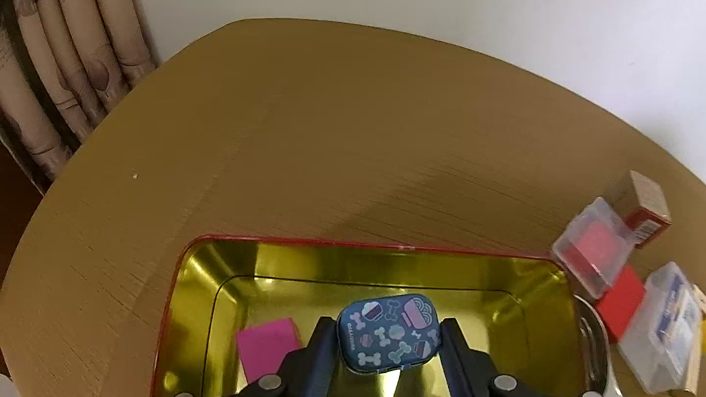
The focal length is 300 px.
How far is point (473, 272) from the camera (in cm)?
14.5
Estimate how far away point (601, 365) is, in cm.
14.6
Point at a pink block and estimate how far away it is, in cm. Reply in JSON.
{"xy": [268, 347], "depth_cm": 12.6}
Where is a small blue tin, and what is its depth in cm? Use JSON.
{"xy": [388, 332], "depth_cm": 11.0}
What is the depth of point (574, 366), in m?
0.110
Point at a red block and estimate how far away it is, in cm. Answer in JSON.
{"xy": [621, 303], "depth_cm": 16.2}
